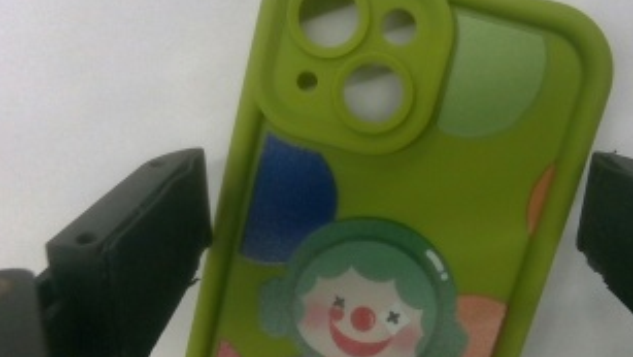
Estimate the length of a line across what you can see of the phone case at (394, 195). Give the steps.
Real size ≈ 7.6 cm
Opposite edges: (229, 158), (559, 232)
Size in pixels = √((559 - 229)² + (232 - 158)²) = 338 px
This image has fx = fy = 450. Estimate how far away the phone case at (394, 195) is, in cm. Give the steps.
Depth = focal length · real size / size in pixels = 450 · 7.6 / 338 = 10.1 cm
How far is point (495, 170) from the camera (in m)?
0.099
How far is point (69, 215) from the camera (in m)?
0.120
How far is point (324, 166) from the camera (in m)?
0.101
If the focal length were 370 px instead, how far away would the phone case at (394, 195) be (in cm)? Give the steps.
Depth = focal length · real size / size in pixels = 370 · 7.6 / 338 = 8.3 cm
